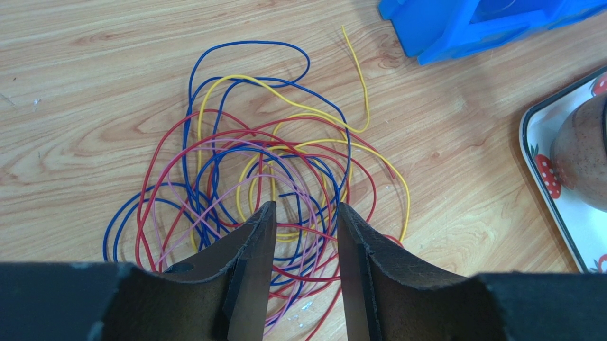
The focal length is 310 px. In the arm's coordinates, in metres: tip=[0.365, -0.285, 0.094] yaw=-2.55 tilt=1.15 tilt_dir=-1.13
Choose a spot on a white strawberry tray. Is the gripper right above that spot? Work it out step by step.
White strawberry tray: pixel (580, 219)
Where the gripper would land: (270, 225)
Gap right in the image: about 0.344 m
Gap up in the image: about 0.018 m
Image right, in the arm's axes = (cos(yaw), sin(yaw)) = (cos(-2.55), sin(-2.55)) = (-0.830, -0.558)
Image up, in the arm's axes = (-sin(yaw), cos(yaw)) = (0.558, -0.830)
Move = gap right * image right + gap up * image up = 0.344 * (-0.830, -0.558) + 0.018 * (0.558, -0.830) = (-0.275, -0.207) m
Target = tip + move = (0.365, -0.285) + (-0.275, -0.207) = (0.090, -0.492) m
Length of the move = sqrt((-0.275)^2 + (-0.207)^2) = 0.344 m
Lined up (within 0.02 m)? 0.344 >= 0.02, so no
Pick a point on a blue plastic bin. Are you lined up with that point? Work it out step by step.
Blue plastic bin: pixel (447, 29)
Where the gripper would land: (270, 225)
Gap right in the image: about 0.116 m
Gap up in the image: about 0.148 m
Image right, in the arm's axes = (cos(yaw), sin(yaw)) = (cos(-2.55), sin(-2.55)) = (-0.830, -0.558)
Image up, in the arm's axes = (-sin(yaw), cos(yaw)) = (0.558, -0.830)
Move = gap right * image right + gap up * image up = 0.116 * (-0.830, -0.558) + 0.148 * (0.558, -0.830) = (-0.014, -0.188) m
Target = tip + move = (0.365, -0.285) + (-0.014, -0.188) = (0.351, -0.473) m
Length of the move = sqrt((-0.014)^2 + (-0.188)^2) = 0.189 m
Lined up (within 0.02 m)? 0.189 >= 0.02, so no
